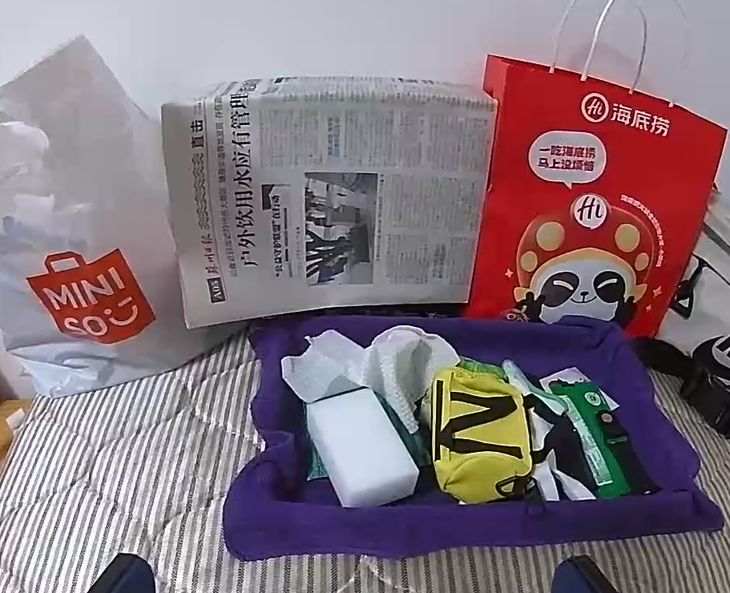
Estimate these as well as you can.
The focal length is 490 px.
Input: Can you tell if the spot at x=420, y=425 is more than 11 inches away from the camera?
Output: yes
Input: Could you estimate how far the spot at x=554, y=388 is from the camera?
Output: approx. 16.9 inches
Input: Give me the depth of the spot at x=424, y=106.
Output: approx. 15.1 inches
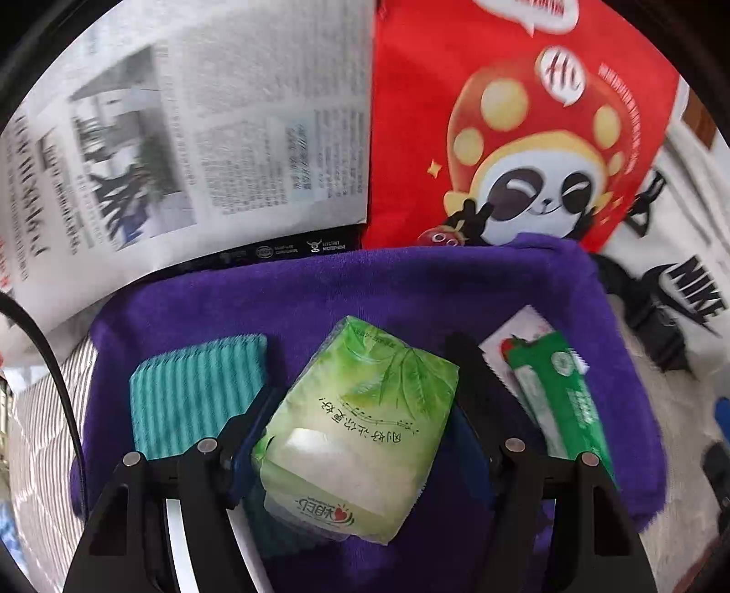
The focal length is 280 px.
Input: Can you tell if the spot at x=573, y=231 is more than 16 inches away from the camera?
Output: no
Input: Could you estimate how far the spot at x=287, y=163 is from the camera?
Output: approx. 4.6 inches
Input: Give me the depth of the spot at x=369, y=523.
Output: approx. 2.8 inches
